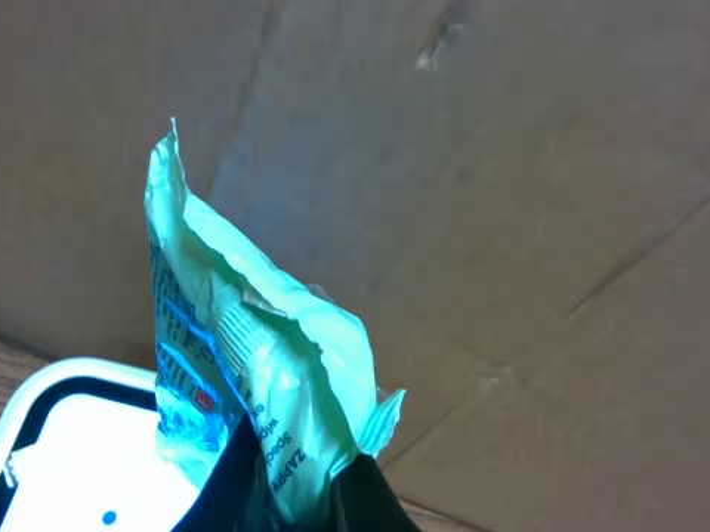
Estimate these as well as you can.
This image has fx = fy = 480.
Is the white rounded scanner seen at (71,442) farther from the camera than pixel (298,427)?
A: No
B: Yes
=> B
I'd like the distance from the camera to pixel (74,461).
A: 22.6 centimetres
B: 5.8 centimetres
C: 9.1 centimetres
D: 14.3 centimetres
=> D
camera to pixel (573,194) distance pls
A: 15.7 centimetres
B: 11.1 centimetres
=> A
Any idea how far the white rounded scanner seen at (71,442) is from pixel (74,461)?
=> 0.6 centimetres
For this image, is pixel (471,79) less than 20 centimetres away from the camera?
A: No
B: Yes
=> B
